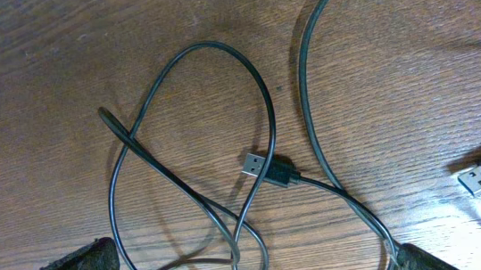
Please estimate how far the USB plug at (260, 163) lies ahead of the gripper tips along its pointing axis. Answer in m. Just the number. 0.084
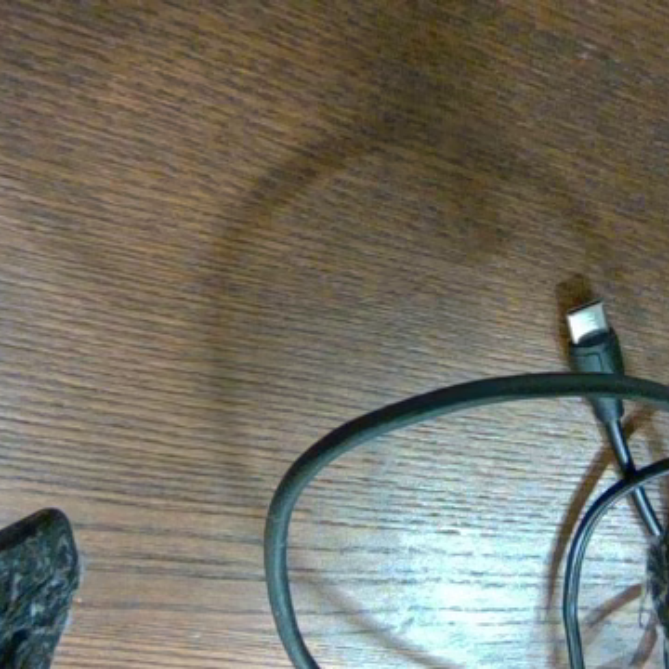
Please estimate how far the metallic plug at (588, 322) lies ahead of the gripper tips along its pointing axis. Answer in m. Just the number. 0.049
